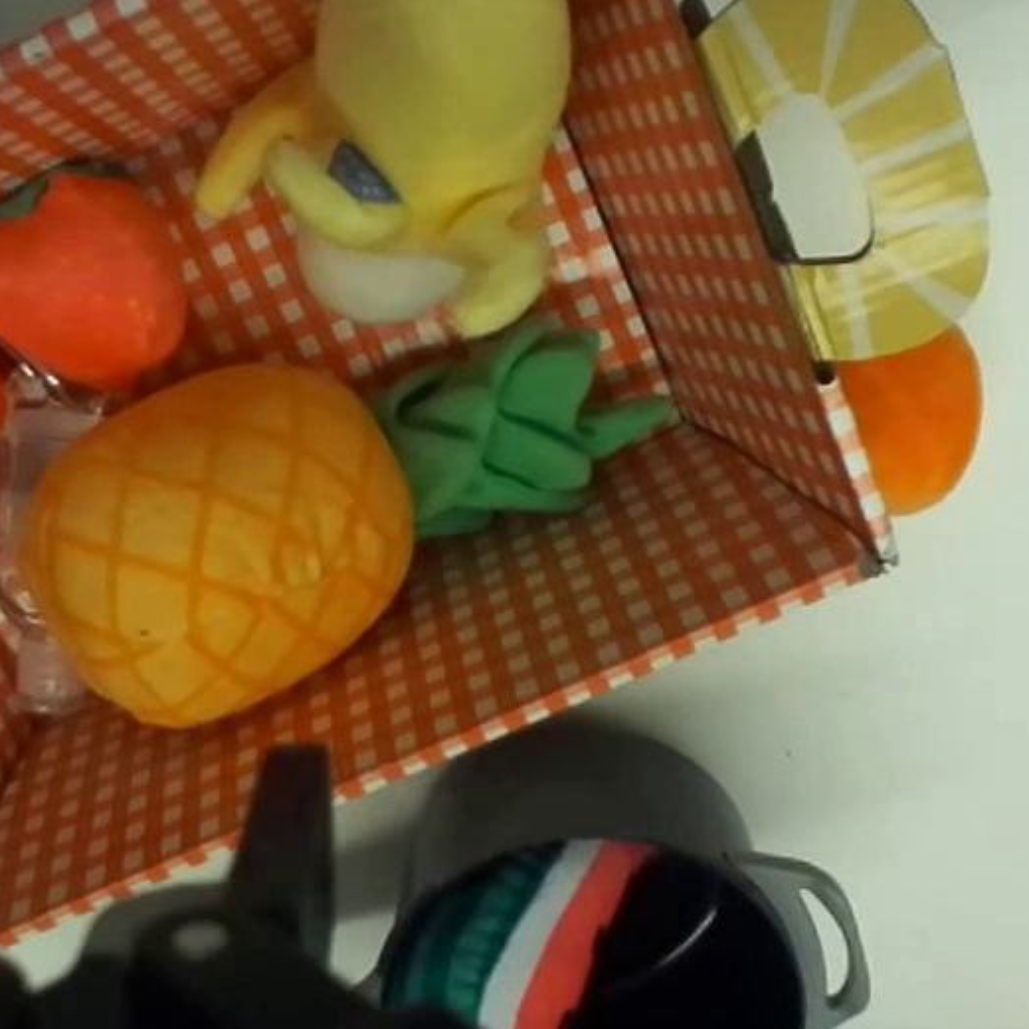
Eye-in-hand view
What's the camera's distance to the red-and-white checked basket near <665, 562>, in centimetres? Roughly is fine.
35 cm or so.

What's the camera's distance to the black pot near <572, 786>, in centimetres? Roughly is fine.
40 cm or so.

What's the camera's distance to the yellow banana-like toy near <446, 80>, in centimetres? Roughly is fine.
27 cm or so.

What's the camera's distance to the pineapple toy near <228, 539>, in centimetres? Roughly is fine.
33 cm or so.

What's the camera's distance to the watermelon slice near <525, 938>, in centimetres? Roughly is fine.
37 cm or so.

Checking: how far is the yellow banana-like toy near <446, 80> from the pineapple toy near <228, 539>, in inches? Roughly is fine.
Just about 4 in.

